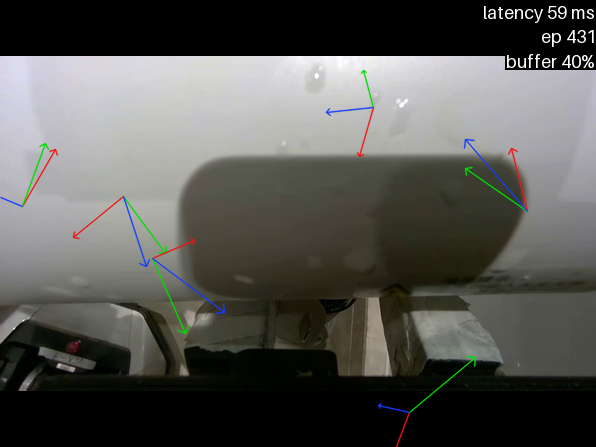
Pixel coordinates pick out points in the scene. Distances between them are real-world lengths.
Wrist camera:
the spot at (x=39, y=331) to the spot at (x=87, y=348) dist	10.3 cm
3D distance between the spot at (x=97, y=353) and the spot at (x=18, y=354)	13.9 cm
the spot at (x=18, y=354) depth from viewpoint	63.1 cm
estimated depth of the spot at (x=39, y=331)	66.0 cm
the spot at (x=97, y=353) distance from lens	69.2 cm
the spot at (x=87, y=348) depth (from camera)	68.8 cm
